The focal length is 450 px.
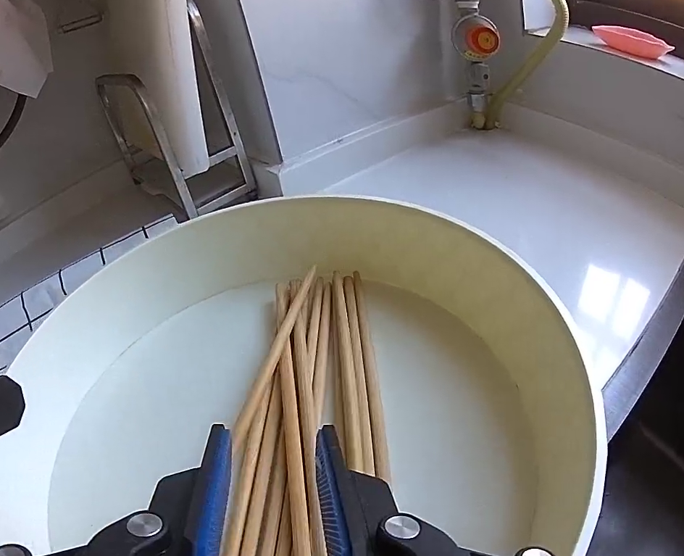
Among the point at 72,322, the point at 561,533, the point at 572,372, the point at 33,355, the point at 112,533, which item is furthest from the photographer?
the point at 72,322

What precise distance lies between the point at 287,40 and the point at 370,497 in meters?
0.393

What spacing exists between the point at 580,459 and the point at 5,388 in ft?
0.655

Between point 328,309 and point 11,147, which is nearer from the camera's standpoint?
point 328,309

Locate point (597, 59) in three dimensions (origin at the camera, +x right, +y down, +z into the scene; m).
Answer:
(0.291, -0.249, 0.392)

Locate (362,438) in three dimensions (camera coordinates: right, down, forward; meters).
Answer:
(0.011, 0.073, 0.194)

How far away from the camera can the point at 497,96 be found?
49.8cm

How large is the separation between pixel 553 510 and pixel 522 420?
6.1 cm

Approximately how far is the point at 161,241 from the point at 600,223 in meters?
0.369

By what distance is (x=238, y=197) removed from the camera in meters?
0.453

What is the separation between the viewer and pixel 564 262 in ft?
1.067

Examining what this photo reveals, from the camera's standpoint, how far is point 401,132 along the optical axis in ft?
1.613

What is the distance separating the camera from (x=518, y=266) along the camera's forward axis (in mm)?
202

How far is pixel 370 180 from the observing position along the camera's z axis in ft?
1.507

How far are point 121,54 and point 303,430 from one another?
417mm

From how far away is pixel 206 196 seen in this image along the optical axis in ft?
1.417

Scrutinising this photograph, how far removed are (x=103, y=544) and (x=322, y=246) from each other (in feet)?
0.783

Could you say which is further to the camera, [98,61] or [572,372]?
[98,61]

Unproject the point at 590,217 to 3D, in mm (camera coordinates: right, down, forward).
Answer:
(236, -63, 371)

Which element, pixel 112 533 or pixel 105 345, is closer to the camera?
pixel 112 533

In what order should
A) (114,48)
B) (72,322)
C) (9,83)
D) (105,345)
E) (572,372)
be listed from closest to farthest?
(572,372) → (72,322) → (105,345) → (9,83) → (114,48)

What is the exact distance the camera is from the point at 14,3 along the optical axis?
31.7 cm

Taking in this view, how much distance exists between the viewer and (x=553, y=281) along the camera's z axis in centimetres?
30.9
